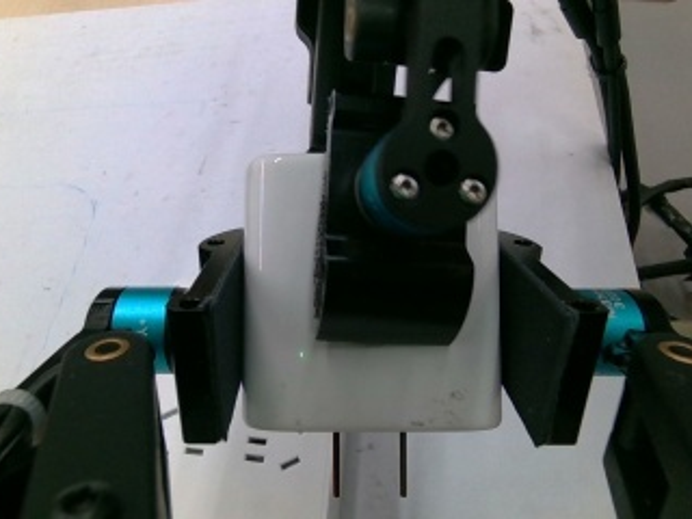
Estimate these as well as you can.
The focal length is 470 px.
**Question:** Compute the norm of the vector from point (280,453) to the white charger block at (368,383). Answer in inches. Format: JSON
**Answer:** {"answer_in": 4.3}

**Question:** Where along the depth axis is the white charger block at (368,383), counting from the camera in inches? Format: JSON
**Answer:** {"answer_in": 3.4}

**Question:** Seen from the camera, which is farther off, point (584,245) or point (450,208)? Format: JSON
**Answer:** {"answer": "point (584,245)"}

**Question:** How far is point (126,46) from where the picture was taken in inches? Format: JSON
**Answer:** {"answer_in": 14.4}

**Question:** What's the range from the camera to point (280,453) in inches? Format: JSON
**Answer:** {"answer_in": 7.1}

